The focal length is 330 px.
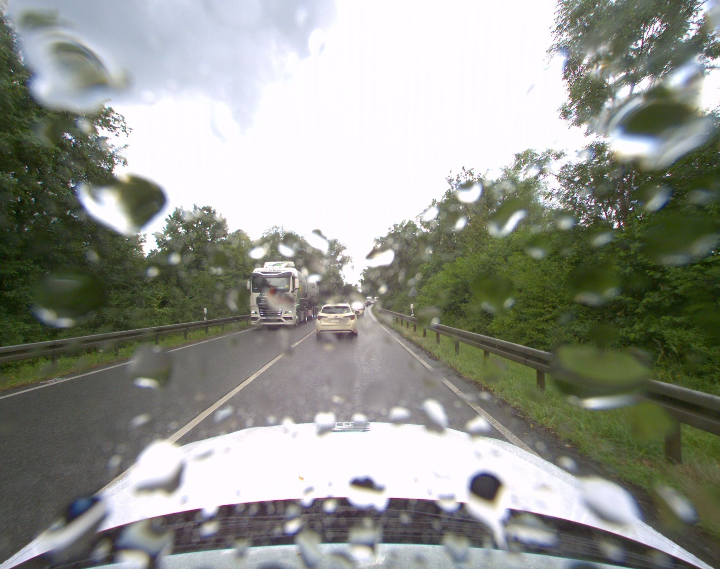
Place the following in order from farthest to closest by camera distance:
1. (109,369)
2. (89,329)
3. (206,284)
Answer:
1. (206,284)
2. (89,329)
3. (109,369)

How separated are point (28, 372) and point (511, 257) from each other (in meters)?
16.3

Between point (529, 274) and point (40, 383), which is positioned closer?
point (40, 383)

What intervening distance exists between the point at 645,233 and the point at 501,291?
5774mm

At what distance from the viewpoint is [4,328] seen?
8.48 metres

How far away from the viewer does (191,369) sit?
23.9 feet

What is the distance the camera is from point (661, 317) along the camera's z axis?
624 centimetres

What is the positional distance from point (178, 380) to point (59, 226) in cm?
1059

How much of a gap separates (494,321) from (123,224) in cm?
1401

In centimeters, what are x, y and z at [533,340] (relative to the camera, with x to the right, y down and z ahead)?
(521, 168, 1022)

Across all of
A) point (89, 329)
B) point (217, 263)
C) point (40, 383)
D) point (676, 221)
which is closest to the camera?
point (40, 383)

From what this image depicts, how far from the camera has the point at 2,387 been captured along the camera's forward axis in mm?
5616

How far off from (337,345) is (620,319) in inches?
304

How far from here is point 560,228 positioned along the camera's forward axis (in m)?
10.1

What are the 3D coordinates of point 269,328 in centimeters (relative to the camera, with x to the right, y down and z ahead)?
(-524, 254, 1835)

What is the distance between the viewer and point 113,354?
9022 mm

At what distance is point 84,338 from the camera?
9566 mm

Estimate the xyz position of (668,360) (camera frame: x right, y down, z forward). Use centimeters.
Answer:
(560, 138, 631)

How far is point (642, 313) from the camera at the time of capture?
7.38m

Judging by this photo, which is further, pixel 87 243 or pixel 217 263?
pixel 217 263

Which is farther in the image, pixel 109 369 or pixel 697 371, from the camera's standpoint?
pixel 109 369

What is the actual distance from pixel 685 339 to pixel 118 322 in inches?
674

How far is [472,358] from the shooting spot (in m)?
7.95
